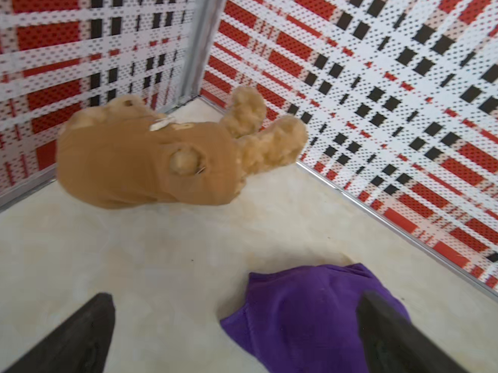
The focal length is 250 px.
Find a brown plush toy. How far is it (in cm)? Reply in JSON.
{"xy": [150, 157], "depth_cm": 26.5}
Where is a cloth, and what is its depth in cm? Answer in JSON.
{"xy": [299, 322], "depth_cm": 25.0}
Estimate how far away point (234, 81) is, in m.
0.544
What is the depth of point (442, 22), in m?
0.365
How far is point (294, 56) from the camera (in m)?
0.472
